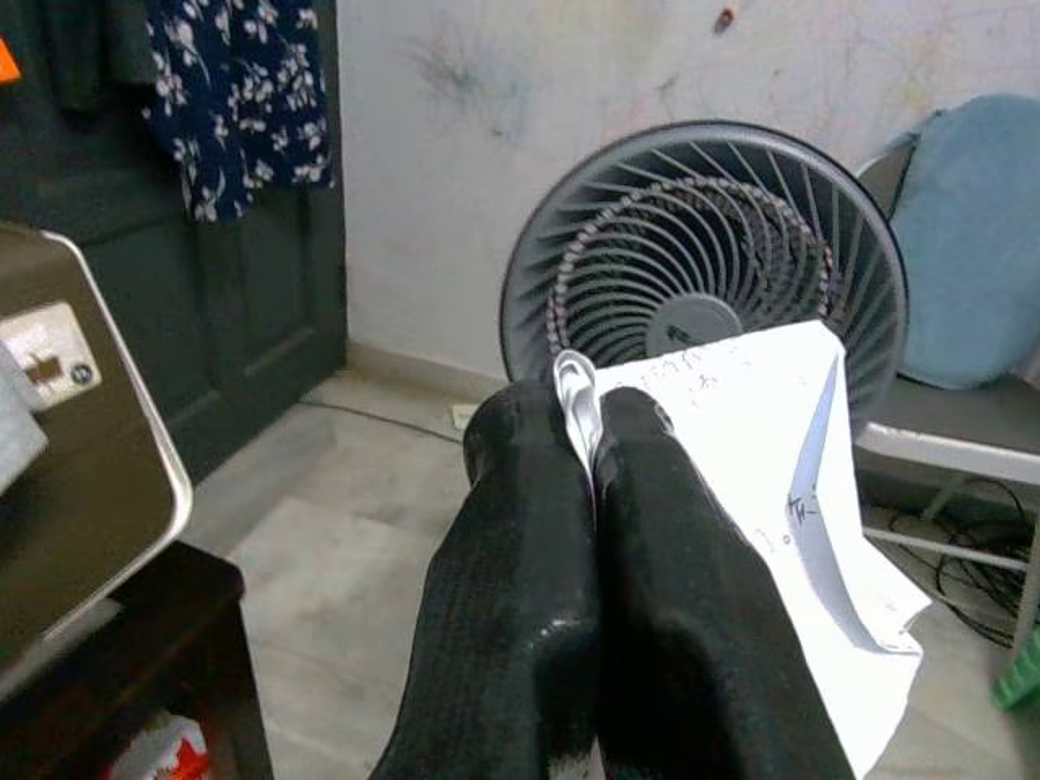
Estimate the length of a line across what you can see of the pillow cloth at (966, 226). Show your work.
Actual span ≈ 43.1 cm
Opposite edges: (966, 104), (966, 387)
Apparent span = 387 − 104 = 283 px
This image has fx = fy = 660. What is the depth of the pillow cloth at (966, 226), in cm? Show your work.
Depth = focal length × actual span / apparent span = 660 × 43.1 / 283 = 100.5 cm
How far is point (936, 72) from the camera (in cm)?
103.6
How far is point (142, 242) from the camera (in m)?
0.961
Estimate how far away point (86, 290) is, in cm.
38.4
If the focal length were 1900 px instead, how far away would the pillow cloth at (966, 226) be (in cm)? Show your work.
Depth = focal length × actual span / apparent span = 1900 × 43.1 / 283 = 289.4 cm
